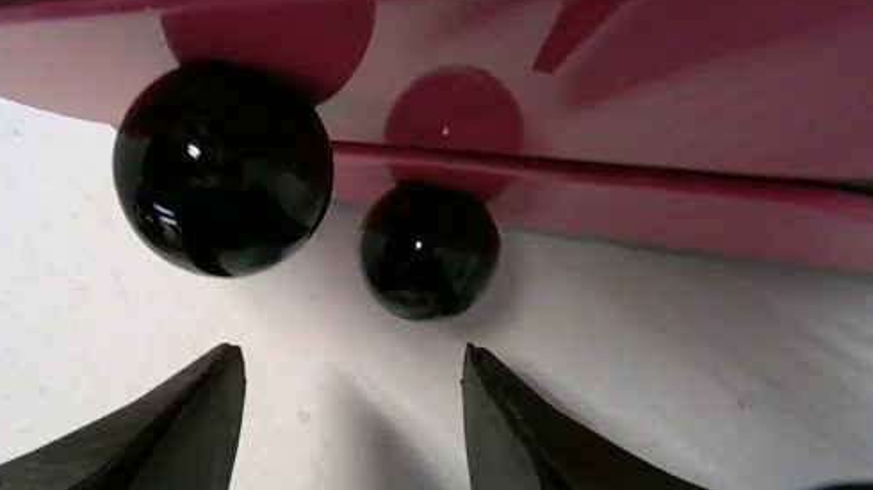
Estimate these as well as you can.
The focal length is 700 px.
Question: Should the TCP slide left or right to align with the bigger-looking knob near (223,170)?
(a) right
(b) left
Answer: b

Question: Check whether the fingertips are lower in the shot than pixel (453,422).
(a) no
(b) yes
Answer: a

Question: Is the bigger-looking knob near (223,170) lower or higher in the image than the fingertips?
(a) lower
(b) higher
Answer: b

